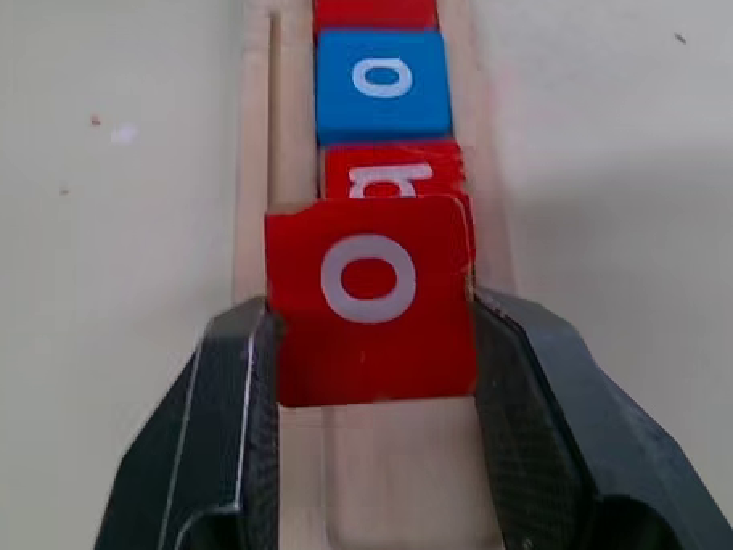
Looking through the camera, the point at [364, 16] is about 157 mm away.
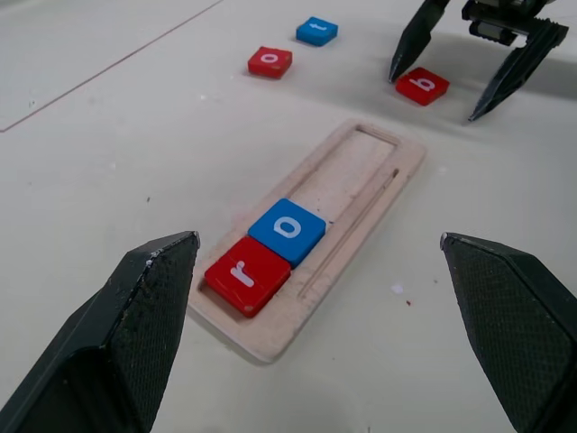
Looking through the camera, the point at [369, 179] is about 206 mm away.
